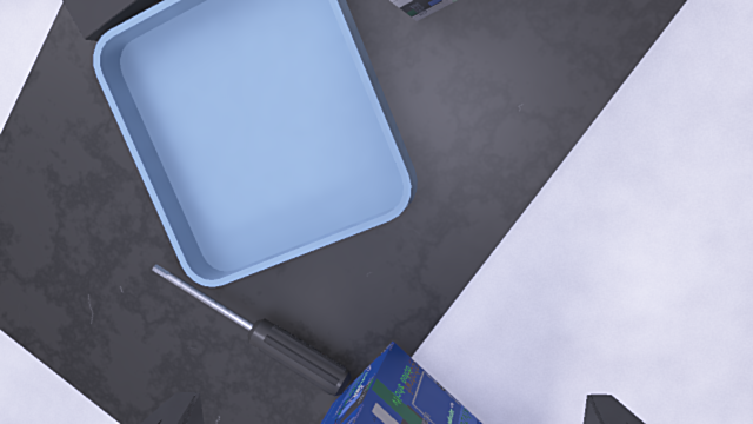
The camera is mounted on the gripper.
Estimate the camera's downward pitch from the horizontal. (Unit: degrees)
74 degrees

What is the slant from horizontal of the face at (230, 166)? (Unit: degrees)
0 degrees

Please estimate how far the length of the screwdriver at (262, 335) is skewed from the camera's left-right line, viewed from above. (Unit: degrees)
28 degrees

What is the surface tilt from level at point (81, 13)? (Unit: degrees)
0 degrees

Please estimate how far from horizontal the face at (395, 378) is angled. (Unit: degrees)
90 degrees

